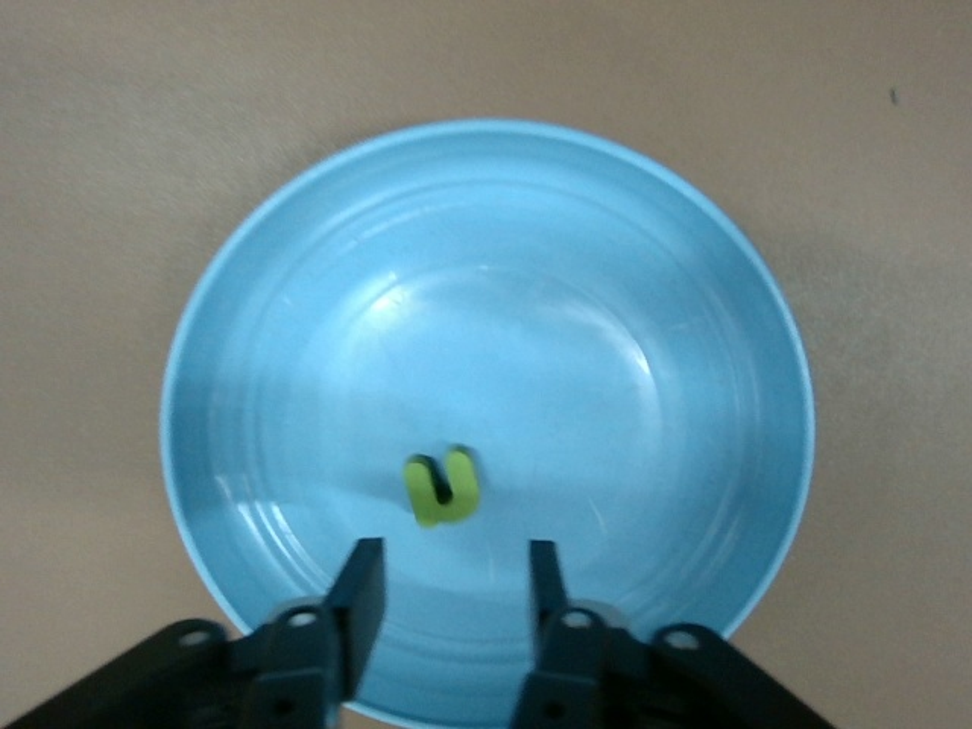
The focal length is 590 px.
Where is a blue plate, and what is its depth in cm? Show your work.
Pixel: (486, 258)
Opposite edges: (182, 539), (780, 292)
Apparent size = sqrt((780 - 182)**2 + (539 - 292)**2) = 647 px
True size ~ 19.5 cm
Depth = focal length * true size / apparent size = 590 * 19.5 / 647 = 17.8 cm
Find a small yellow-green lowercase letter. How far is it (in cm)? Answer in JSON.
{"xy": [441, 486], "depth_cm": 20.2}
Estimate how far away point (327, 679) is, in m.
0.091
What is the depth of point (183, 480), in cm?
18.1
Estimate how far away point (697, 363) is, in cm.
19.1
